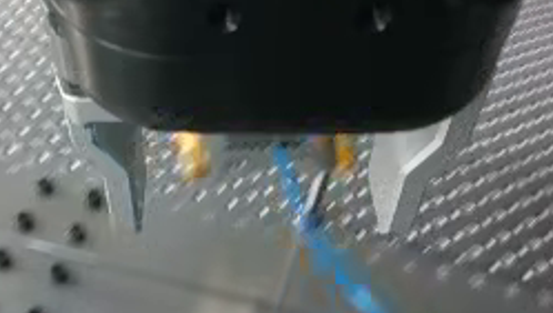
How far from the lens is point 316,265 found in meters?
0.388

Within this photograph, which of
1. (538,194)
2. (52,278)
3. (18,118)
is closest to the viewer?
(52,278)

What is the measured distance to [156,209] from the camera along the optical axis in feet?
1.294

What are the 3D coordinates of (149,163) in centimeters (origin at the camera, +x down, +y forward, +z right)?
(0.4, 42.5, -8.1)

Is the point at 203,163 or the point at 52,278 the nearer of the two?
the point at 203,163

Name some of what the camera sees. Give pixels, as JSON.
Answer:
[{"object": "blue cable", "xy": [354, 294]}]

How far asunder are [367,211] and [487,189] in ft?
0.317

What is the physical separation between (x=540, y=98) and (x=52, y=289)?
434mm

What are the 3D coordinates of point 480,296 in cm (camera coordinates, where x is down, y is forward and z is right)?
(8.0, 39.7, 11.5)

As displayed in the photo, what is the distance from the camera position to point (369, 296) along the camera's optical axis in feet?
1.243

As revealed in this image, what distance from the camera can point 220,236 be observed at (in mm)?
389

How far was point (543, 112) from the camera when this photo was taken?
22.61 inches

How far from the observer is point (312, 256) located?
39.2 centimetres

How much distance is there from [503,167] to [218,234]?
8.91 inches

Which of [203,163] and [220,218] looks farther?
[220,218]

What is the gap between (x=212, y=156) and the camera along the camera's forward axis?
0.826 ft

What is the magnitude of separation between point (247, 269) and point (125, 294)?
7.0 cm

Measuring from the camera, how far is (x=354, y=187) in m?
0.449
